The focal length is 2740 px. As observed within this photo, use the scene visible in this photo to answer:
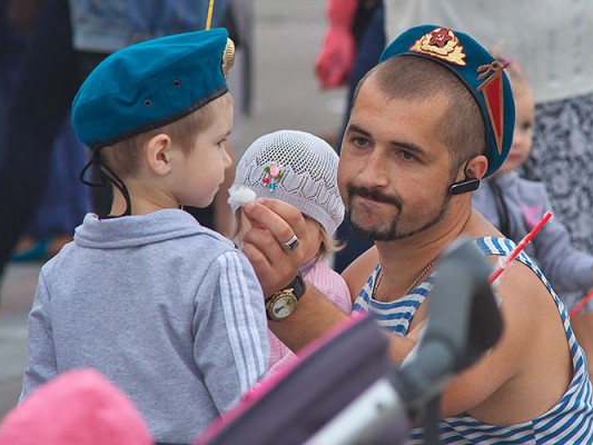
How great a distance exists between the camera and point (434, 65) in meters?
5.06

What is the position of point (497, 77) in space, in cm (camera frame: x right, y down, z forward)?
(37, -27, 508)

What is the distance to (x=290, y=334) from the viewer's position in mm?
4949

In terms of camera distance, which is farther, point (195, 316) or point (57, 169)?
point (57, 169)

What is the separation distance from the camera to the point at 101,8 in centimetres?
986

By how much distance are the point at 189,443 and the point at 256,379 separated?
0.21 metres

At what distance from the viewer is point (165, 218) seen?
464cm

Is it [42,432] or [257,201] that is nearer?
[42,432]

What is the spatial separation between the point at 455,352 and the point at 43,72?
304 inches

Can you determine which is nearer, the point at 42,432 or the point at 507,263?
the point at 42,432

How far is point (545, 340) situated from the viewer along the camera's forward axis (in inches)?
194

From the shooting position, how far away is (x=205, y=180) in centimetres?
479

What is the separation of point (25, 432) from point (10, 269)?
32.7 ft

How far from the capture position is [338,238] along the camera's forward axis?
8.17m

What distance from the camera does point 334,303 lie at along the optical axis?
5578 mm

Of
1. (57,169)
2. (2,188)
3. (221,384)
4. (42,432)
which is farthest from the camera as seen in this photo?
(57,169)

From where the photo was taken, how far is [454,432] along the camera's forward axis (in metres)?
5.03

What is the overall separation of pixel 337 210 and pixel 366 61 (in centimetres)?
350

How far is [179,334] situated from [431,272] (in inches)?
32.0

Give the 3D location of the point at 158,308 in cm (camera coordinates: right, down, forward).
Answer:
(-23, 14, 450)

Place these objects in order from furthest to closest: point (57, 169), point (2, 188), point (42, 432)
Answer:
point (57, 169), point (2, 188), point (42, 432)

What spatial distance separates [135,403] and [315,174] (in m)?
1.51

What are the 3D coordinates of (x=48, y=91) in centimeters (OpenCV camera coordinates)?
(-96, -51, 1065)
